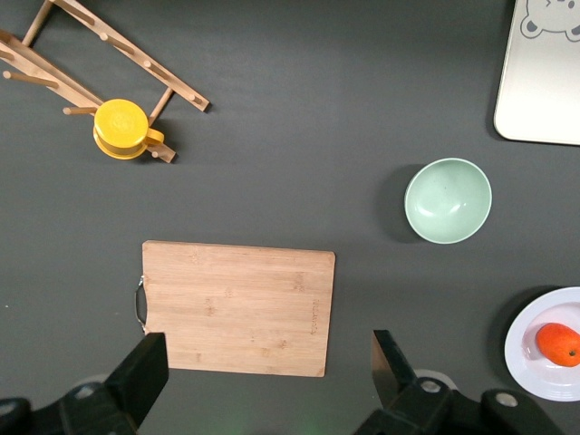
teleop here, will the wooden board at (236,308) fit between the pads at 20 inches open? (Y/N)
Y

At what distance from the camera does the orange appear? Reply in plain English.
The camera is 23.7 inches from the orange.

